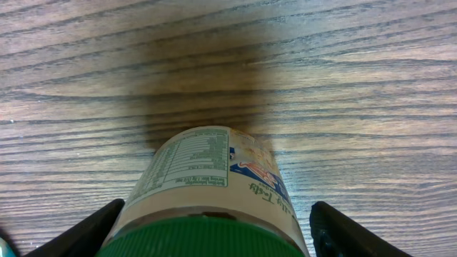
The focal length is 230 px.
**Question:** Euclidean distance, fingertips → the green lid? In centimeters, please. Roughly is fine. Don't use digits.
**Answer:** four centimetres

